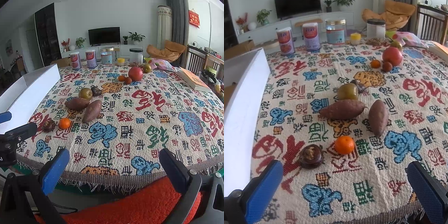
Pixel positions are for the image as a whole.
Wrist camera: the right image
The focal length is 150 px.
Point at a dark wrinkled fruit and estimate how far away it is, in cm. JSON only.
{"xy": [311, 156], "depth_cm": 23.1}
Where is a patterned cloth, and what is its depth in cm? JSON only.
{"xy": [395, 128], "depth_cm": 28.9}
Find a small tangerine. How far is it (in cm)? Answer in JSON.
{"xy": [375, 64], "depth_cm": 44.8}
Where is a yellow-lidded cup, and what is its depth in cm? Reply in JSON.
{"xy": [355, 38], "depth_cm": 59.2}
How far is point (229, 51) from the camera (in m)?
2.004
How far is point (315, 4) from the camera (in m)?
2.186
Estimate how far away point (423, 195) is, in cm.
8.0
